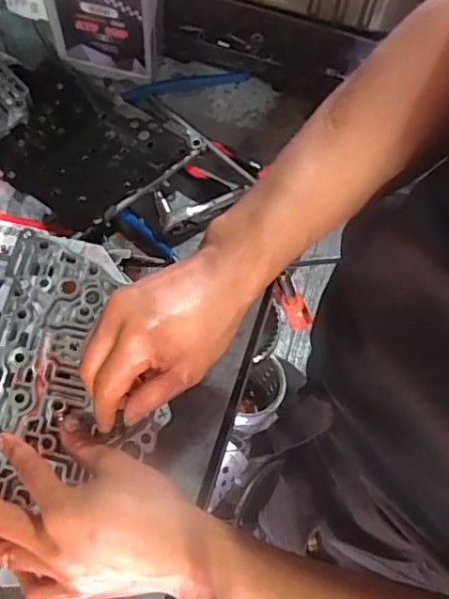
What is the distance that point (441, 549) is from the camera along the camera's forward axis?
0.367 metres

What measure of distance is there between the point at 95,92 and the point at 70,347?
0.317m

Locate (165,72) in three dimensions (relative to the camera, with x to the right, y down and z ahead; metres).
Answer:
(-0.071, -0.260, 0.650)

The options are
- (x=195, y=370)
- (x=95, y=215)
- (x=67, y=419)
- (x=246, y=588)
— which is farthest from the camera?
(x=95, y=215)

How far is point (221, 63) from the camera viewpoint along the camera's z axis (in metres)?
0.656

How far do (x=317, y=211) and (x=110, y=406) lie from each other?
188 millimetres

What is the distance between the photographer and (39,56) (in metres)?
0.639

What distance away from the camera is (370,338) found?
1.096 ft

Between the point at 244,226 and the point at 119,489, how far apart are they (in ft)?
0.612

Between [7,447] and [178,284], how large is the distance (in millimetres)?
172

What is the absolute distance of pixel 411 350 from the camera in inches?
11.72

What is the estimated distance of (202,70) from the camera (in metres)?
0.657

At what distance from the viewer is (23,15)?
0.657 m

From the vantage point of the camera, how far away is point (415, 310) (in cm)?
29.7

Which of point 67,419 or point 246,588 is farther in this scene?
point 67,419

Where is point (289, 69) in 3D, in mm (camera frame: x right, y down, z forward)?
(71, -263, 662)

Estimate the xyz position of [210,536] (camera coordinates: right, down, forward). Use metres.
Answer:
(-0.009, 0.139, 0.321)

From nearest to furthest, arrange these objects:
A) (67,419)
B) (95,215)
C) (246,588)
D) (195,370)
1. (246,588)
2. (195,370)
3. (67,419)
4. (95,215)

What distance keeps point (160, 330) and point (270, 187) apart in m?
0.123

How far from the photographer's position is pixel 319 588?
307 millimetres

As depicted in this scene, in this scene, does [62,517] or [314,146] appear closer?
[62,517]

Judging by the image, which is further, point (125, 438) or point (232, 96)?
point (232, 96)

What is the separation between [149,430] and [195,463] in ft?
0.296
